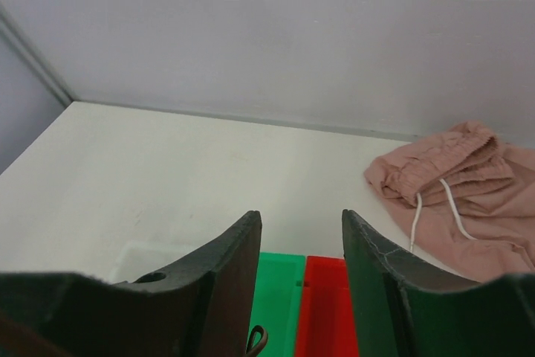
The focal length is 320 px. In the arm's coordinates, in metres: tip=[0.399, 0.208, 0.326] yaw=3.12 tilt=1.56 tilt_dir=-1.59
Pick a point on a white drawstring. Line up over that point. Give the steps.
White drawstring: pixel (447, 190)
Spot straight below the gripper: (324, 350)
Offset right in the picture ≈ 0.182 m
Offset up in the picture ≈ 0.187 m
Picture right, in the arm's axes = (cos(yaw), sin(yaw)) = (cos(3.12), sin(3.12)) = (-1.000, 0.022)
Picture up, in the arm's axes = (-sin(yaw), cos(yaw)) = (-0.022, -1.000)
Move = offset right × picture right + offset up × picture up = 0.182 × (-1.000, 0.022) + 0.187 × (-0.022, -1.000) = (-0.186, -0.183) m
Target = tip + move = (0.399, 0.208) + (-0.186, -0.183) = (0.213, 0.025) m
Distance to move = √((-0.186)² + (-0.183)²) = 0.261 m
Lined up already (within 0.02 m)? 0.261 ≥ 0.02, so no
